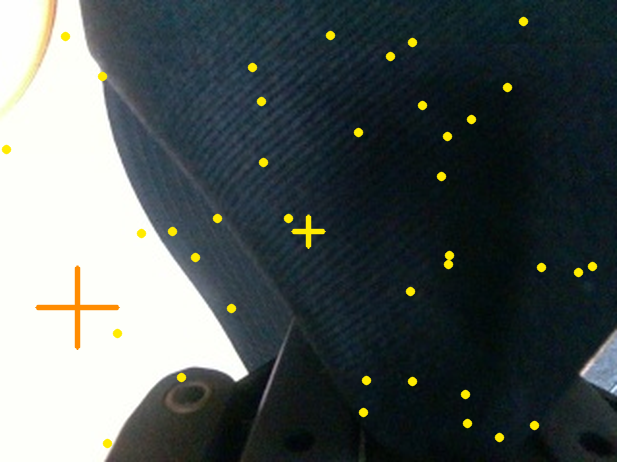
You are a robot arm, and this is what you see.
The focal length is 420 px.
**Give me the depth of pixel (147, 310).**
0.203 m

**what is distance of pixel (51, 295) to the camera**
0.203 m

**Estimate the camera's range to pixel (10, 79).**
0.183 m

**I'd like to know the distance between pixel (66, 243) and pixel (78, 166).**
0.036 m

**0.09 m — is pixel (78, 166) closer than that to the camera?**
nope

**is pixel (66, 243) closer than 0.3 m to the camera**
yep

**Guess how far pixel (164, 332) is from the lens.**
0.205 m

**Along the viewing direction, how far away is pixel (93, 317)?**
0.205 m

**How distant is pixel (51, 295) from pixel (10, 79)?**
0.095 m

